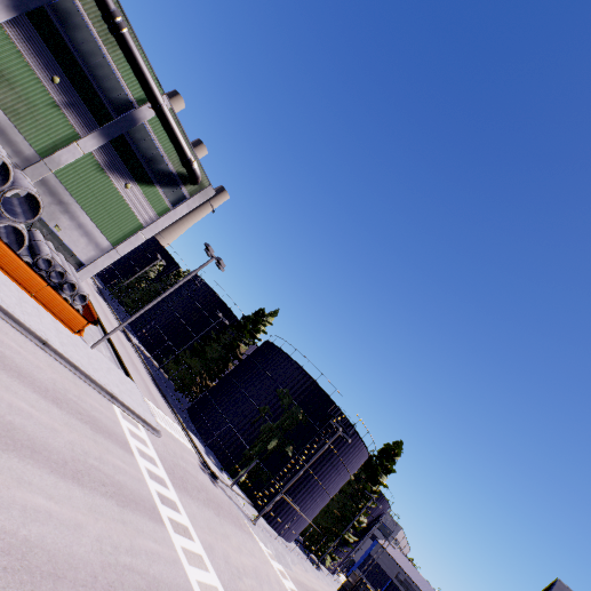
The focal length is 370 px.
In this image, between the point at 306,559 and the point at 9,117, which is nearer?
the point at 9,117

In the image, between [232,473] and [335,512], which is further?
[335,512]

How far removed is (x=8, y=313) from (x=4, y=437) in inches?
307

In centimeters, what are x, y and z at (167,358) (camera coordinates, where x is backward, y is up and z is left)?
(-4978, -846, 1746)

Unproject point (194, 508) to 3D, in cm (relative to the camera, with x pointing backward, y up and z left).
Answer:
(-1957, -1115, 532)

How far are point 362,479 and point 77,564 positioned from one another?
46235 millimetres

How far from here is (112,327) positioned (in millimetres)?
38815

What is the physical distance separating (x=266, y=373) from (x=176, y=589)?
28200 mm

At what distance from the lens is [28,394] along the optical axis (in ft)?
40.4

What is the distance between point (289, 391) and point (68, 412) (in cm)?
2614

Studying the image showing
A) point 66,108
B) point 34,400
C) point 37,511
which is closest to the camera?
point 37,511

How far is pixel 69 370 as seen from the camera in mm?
17487

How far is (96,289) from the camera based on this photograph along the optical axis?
50.4 metres

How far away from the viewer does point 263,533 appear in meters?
30.3

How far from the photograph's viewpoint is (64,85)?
2351 centimetres

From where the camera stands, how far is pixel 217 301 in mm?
52922

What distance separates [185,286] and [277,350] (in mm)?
21115

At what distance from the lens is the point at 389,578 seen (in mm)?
70387

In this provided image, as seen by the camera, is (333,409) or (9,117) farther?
(333,409)

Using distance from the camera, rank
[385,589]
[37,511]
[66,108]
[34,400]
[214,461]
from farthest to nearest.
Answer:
[385,589], [214,461], [66,108], [34,400], [37,511]

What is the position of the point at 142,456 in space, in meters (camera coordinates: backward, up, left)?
(-18.01, -7.83, 7.49)

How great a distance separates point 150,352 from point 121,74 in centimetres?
3461

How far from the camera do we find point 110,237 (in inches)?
1161
